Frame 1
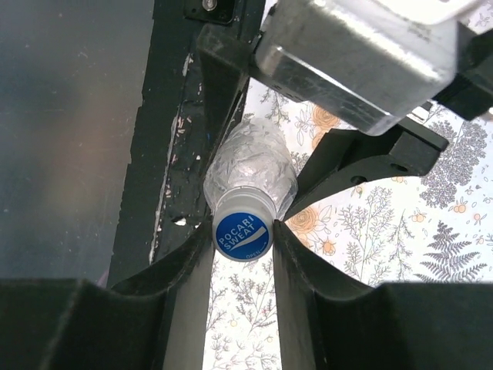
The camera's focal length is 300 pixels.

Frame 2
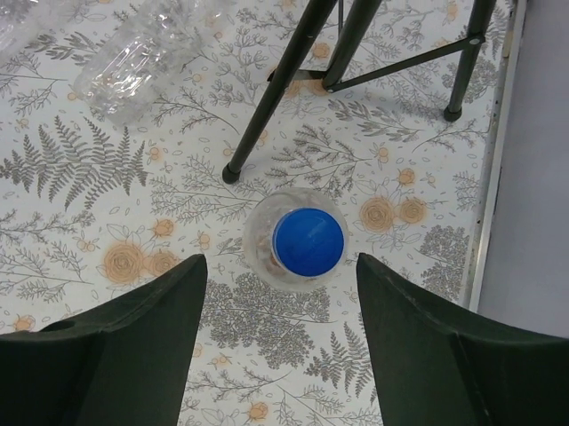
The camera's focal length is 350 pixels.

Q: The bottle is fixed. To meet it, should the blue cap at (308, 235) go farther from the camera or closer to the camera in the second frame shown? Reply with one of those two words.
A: farther
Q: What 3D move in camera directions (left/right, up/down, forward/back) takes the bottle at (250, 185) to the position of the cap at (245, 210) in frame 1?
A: left by 0.003m, down by 0.011m, back by 0.031m
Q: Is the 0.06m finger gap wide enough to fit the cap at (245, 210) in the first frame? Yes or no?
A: yes
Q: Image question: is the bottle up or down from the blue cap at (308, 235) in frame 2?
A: up
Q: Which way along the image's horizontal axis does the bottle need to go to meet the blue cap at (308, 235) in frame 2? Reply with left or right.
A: right
